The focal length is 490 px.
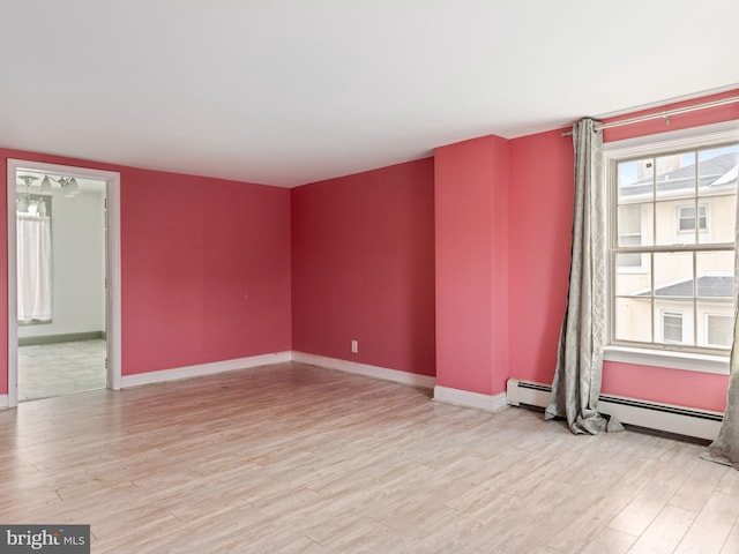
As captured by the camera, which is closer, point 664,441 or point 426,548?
point 426,548

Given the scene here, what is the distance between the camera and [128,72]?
111 inches

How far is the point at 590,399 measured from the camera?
3775 millimetres

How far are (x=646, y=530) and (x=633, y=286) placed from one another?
2040 millimetres

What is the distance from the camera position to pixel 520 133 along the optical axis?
4227 mm

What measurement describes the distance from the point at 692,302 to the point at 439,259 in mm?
2025

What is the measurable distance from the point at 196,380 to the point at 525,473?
3924 millimetres

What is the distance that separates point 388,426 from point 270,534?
170 centimetres

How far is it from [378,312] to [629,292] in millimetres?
2657

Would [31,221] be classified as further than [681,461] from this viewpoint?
Yes

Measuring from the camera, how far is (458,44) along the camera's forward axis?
2.54 meters

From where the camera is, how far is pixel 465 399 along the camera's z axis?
4402mm

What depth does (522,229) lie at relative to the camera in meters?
4.34

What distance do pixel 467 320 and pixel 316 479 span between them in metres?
2.08

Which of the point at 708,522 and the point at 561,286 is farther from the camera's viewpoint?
the point at 561,286

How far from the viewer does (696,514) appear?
2.47m

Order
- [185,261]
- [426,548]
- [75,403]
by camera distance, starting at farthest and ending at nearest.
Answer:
1. [185,261]
2. [75,403]
3. [426,548]

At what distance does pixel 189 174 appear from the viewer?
5746 millimetres

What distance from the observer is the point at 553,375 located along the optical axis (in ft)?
13.6

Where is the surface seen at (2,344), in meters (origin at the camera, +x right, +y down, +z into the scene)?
(-3.40, 0.63, 4.52)

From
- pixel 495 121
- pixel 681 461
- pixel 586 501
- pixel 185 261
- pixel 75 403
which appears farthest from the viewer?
pixel 185 261

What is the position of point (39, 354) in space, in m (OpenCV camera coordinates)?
(-4.87, 1.15, 7.21)

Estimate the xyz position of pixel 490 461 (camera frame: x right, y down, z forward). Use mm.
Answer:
(783, 1194, 3166)
